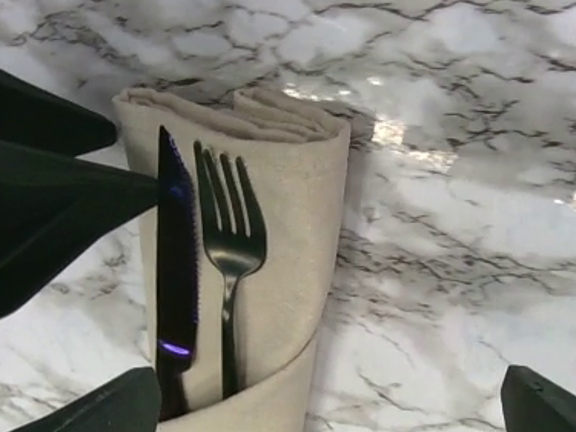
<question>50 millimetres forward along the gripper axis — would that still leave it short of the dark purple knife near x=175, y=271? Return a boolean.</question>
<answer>true</answer>
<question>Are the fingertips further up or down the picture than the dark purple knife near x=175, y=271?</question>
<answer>down</answer>
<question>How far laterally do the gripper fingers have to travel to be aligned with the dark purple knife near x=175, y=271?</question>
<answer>6.7 centimetres left</answer>
